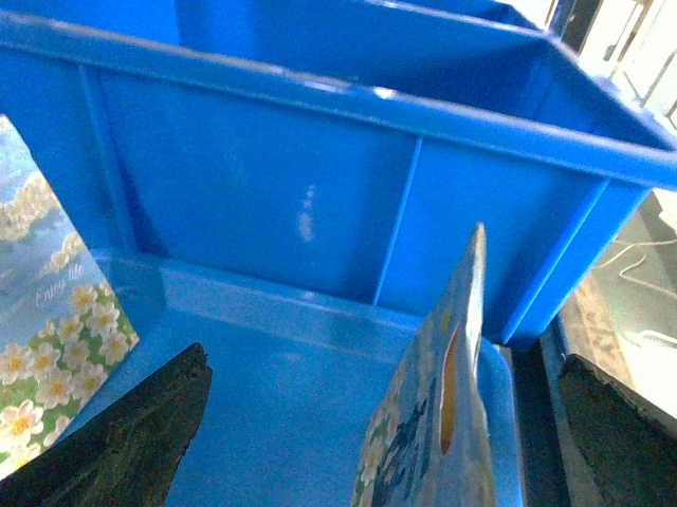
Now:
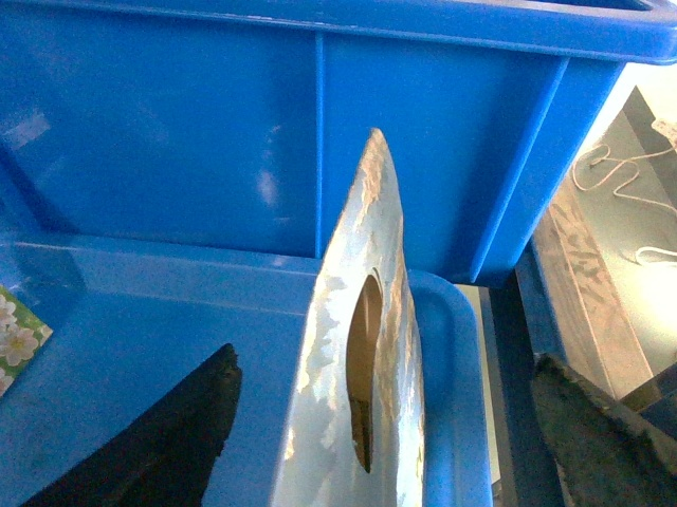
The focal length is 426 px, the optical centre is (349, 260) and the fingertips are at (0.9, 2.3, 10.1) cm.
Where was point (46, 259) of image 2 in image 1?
[139, 276]
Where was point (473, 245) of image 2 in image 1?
[510, 313]
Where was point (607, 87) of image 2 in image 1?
[636, 202]
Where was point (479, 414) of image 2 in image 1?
[512, 451]
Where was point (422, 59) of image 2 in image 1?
[495, 166]
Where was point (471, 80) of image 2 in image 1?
[531, 185]
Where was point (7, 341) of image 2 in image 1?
[108, 343]
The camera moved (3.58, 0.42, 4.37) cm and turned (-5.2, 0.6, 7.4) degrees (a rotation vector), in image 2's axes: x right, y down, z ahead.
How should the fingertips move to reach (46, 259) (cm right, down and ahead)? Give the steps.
In image 1: (139, 276)
Lens distortion: small
Without the rotation = (139, 276) rotated by (5.2, -0.6, -7.4) degrees = (135, 265)
Parallax in x = 135 − 46 = 89 px
Pixels from centre = 135 − 349 = -214 px
Depth = (focal length × move right − pixels from centre × move ahead) / parallax = (426 × 3.58 − (-214) × 4.37) / 89 = (1525.08 − (-935.18)) / 89 = 2460.26 / 89 = 27.6 cm
Right of the camera ≈ -19.9 cm
Down from the camera ≈ 0.0 cm
Offset = (right, down, depth) − fingertips = (-19.9, 0.0, 27.6) − (0.9, 2.3, 10.1) = (-20.8, -2.3, 17.5) cm
If I closed now, would that point be between the fingertips? no
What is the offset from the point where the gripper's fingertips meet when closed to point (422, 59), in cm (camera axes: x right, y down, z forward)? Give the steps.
In image 1: (495, 166)
Lens distortion: small
Without the rotation = (495, 166) rotated by (5.2, -0.6, -7.4) degrees = (478, 107)
Parallax in x = 478 − 422 = 56 px
Pixels from centre = 478 − 349 = 129 px
Depth = (focal length × move right − pixels from centre × move ahead) / parallax = (426 × 3.58 − 129 × 4.37) / 56 = (1525.08 − 563.73) / 56 = 961.35 / 56 = 17.2 cm
Right of the camera = (x − centre x) × depth / focal length = (422 − 349) × 17.2 / 426 = 2.9 cm
Down from the camera = (y − centre y) × depth / focal length = (59 − 260) × 17.2 / 426 = -8.1 cm
Offset = (right, down, depth) − fingertips = (2.9, -8.1, 17.2) − (0.9, 2.3, 10.1) = (2.0, -10.4, 7.1) cm
If I closed now, would that point be between the fingertips? no
